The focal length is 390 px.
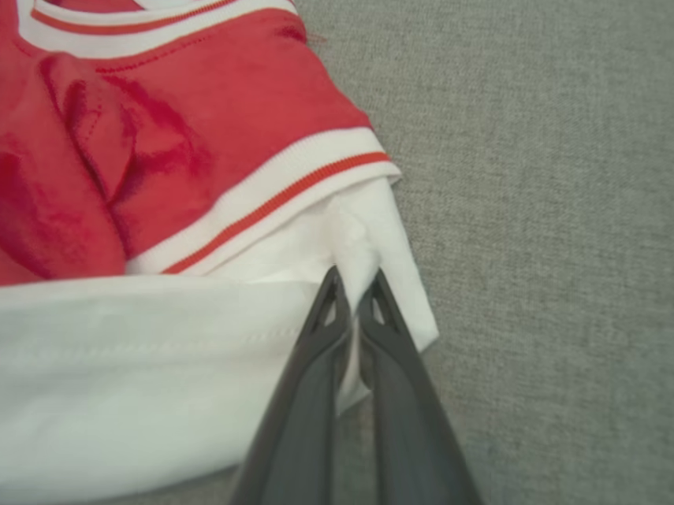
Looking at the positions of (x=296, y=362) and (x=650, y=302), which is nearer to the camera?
(x=296, y=362)

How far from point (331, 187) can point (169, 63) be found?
75mm

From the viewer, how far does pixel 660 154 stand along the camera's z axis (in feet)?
0.359

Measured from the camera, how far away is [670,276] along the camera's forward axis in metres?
0.095

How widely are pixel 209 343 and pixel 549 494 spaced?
0.079 meters

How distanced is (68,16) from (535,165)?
0.177m

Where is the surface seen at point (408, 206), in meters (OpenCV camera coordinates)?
(0.020, -0.013, 0.108)

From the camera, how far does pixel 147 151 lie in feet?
0.378

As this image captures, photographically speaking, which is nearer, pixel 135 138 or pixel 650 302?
pixel 650 302

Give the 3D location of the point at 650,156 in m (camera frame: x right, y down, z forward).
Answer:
(0.091, -0.028, 0.109)

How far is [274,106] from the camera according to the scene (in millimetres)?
111

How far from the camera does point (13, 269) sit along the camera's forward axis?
95 mm

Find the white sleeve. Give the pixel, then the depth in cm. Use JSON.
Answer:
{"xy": [379, 261], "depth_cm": 8.7}

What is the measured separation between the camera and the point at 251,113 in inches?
4.38

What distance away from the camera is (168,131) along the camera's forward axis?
0.387 feet

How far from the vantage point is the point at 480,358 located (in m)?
0.090

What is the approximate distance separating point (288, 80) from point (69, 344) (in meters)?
0.090
